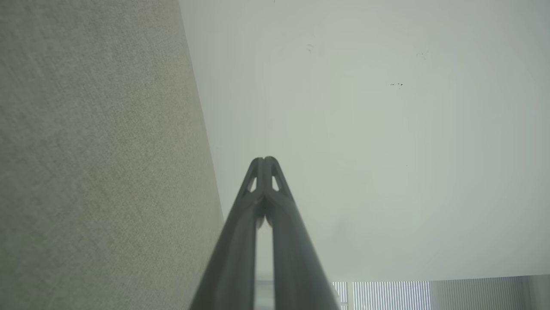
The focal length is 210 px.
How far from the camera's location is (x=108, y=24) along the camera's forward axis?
16.7 centimetres

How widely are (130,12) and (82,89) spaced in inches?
3.98

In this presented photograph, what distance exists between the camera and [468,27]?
0.503 metres

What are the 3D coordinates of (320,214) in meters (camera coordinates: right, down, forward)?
(0.198, 0.278, 0.884)

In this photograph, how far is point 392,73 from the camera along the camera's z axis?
0.573 metres

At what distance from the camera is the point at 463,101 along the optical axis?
61.3 cm

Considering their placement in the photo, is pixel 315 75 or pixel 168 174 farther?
pixel 315 75

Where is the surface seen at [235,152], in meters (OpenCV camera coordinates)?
(-0.128, 0.011, 0.710)

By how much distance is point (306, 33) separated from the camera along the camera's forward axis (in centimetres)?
52.0

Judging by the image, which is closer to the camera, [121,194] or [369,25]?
[121,194]

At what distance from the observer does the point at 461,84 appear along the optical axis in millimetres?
585

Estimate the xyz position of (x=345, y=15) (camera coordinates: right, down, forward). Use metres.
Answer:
(0.174, -0.323, 0.499)

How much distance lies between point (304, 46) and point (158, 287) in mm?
564

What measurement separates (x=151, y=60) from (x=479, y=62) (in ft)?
2.591

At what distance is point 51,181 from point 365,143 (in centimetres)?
72.8

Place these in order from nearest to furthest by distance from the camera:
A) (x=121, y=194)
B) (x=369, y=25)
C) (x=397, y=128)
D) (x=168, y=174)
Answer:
(x=121, y=194) < (x=168, y=174) < (x=369, y=25) < (x=397, y=128)

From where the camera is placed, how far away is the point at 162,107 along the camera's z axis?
0.252 meters

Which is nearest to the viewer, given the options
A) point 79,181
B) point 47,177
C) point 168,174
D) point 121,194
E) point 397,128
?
point 47,177

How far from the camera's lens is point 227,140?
685mm

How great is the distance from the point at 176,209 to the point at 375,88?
587 mm

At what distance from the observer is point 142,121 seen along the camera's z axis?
21.2cm

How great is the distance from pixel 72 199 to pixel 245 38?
0.501 meters

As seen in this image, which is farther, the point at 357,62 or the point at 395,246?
the point at 395,246
